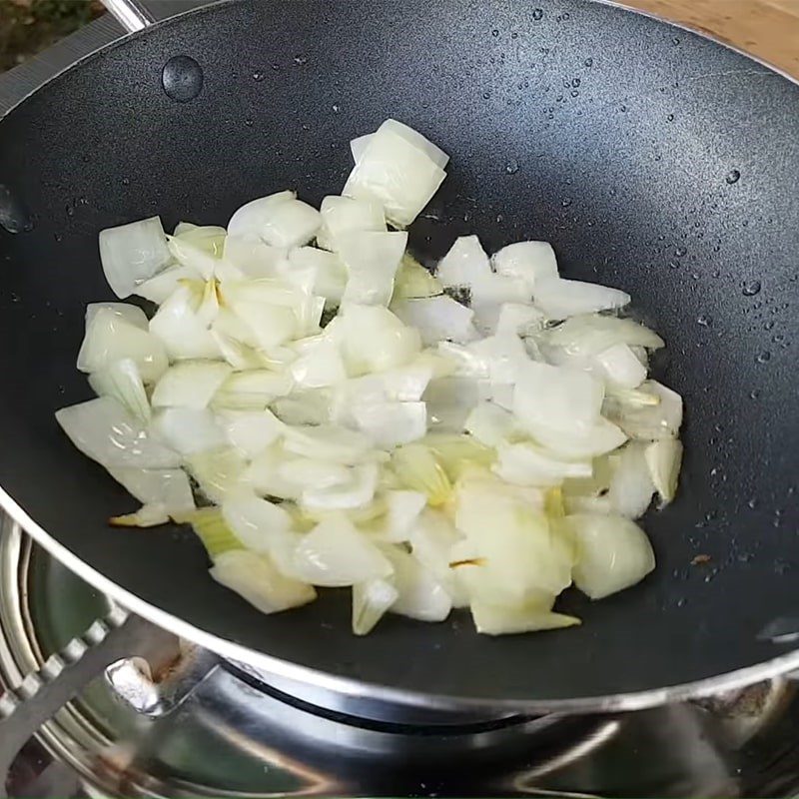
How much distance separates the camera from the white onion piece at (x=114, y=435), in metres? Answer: From where the picture was taken, the white onion piece at (x=114, y=435) is about 0.480m away.
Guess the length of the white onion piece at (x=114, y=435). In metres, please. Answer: The longest side of the white onion piece at (x=114, y=435) is approximately 0.040m.
